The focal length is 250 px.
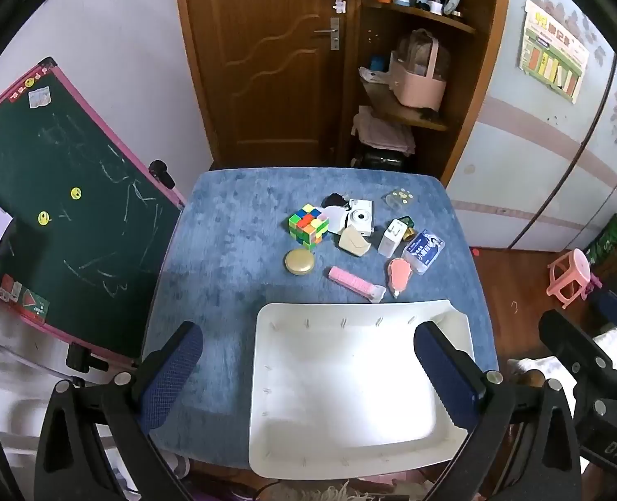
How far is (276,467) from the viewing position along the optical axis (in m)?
0.239

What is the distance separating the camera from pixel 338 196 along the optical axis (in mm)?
522

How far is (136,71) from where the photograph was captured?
61.6 centimetres

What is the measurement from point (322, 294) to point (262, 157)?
136.7 centimetres

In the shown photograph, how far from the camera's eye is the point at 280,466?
0.807 ft

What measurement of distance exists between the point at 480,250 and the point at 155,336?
5.178 feet

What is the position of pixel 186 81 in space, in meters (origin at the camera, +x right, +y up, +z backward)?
(-0.638, 0.888, -0.998)

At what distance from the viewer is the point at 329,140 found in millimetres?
1439

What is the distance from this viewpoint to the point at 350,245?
0.462 metres

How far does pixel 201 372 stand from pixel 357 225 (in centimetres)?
39.1

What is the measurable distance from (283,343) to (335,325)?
3.45 inches

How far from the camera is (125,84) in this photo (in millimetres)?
588

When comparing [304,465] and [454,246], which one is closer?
[304,465]

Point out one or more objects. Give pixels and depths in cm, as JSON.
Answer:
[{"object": "multicoloured puzzle cube", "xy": [308, 226], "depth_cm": 44.9}, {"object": "blue plush-covered table", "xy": [223, 232], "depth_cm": 50.2}, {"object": "shallow white plastic tray", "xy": [264, 388], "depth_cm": 32.2}]

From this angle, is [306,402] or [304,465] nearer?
[304,465]

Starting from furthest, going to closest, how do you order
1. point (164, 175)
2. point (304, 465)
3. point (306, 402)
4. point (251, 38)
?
point (251, 38) → point (164, 175) → point (306, 402) → point (304, 465)

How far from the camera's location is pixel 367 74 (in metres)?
0.913

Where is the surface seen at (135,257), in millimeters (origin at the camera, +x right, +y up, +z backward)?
(-429, -17, -521)
